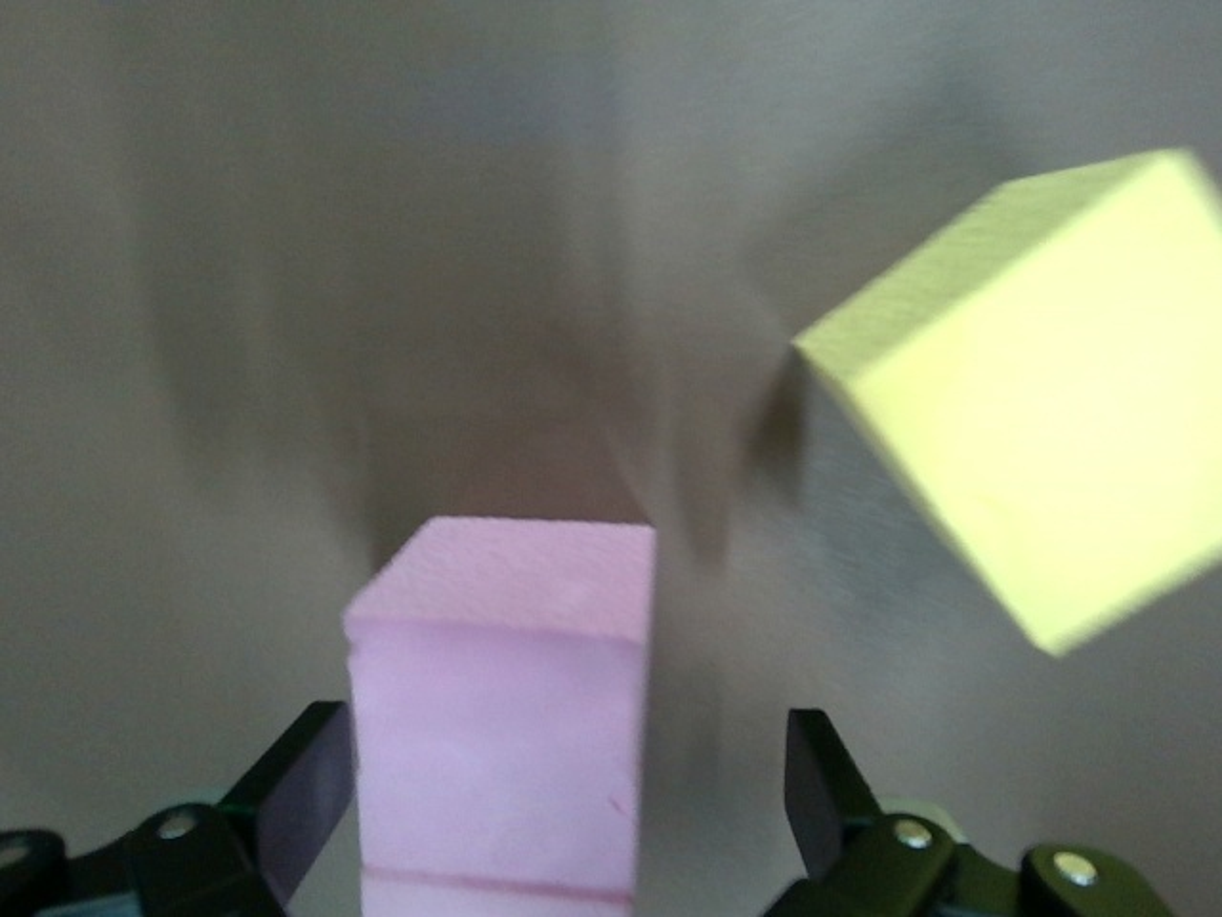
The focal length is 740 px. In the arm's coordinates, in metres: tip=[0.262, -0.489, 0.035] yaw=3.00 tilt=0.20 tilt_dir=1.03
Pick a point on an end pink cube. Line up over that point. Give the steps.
End pink cube: at (501, 734)
Where the gripper would land: (570, 746)
Gap right in the image ≈ -0.010 m
Gap up in the image ≈ 0.019 m
Image right, in the arm's axes = (cos(yaw), sin(yaw)) = (cos(3.00), sin(3.00)) = (-0.990, 0.141)
Image up, in the arm's axes = (-sin(yaw), cos(yaw)) = (-0.141, -0.990)
Move = gap right × image right + gap up × image up = -0.010 × (-0.990, 0.141) + 0.019 × (-0.141, -0.990) = (0.007, -0.020) m
Goal = tip + move = (0.262, -0.489) + (0.007, -0.020) = (0.269, -0.509) m
Distance to move = √(0.007² + (-0.020)²) = 0.021 m
Lined up to begin with (within 0.02 m)? 0.021 ≥ 0.02, so no
